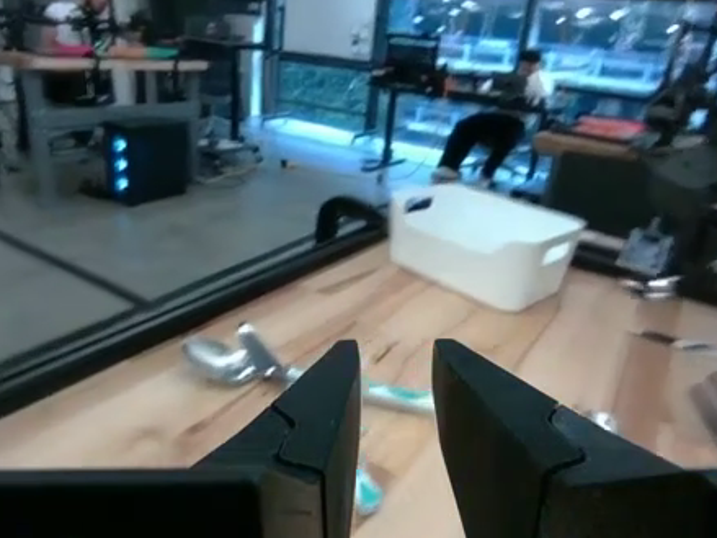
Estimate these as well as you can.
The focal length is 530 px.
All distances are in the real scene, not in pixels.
If I drew a straight line from pixel (458, 203) to pixel (219, 347), how long would it be? Roughly is fine.
Answer:
Approximately 0.35 m
Distance of pixel (85, 72) from camera < 1 m? True or false?
Answer:
False
What's the distance to pixel (458, 203) from the camera position? Roughly is fine.
Answer:
Approximately 0.64 m
I'm trying to tell which is farther from the camera, pixel (338, 162) or pixel (219, 347).
Answer:
Pixel (338, 162)
Estimate the distance from the camera to pixel (5, 33). Roughly is fine.
Answer:
Approximately 2.88 m
